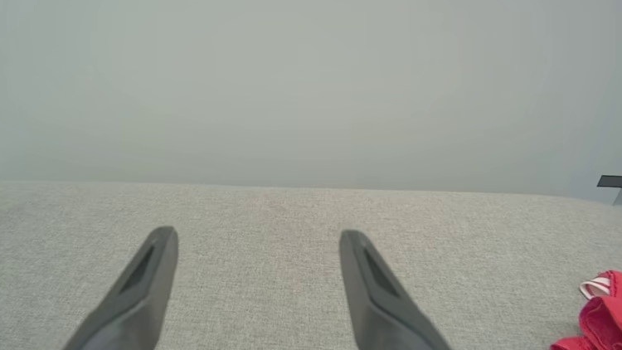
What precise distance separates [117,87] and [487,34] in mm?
547

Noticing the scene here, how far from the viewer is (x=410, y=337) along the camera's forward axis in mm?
76

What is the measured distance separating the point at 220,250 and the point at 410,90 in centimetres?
39.2

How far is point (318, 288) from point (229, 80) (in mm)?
405

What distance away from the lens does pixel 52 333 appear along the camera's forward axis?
259 millimetres

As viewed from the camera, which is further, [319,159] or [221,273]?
[319,159]

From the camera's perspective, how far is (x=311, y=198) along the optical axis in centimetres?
46.0

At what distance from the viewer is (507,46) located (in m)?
0.59

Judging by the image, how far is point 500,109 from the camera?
2.066 ft

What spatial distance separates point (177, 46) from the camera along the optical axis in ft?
1.97

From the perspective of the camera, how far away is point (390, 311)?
0.265ft

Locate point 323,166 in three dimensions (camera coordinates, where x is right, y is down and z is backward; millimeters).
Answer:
(19, -14, -685)

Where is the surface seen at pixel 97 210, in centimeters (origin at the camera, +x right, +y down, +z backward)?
(-22.9, 3.7, -40.7)

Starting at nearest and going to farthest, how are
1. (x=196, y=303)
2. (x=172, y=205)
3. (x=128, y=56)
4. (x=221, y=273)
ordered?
(x=196, y=303) < (x=221, y=273) < (x=172, y=205) < (x=128, y=56)

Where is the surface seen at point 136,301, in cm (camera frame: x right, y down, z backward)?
(-3.5, 2.6, -7.7)

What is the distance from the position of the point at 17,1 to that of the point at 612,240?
0.82 metres

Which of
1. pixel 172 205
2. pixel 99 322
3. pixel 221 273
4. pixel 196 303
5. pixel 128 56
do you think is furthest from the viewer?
pixel 128 56

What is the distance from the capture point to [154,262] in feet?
0.29

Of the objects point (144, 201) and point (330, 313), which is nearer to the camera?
point (330, 313)

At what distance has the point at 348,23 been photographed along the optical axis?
575mm

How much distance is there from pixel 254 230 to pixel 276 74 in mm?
304

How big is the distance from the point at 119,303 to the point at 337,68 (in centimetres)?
56.5
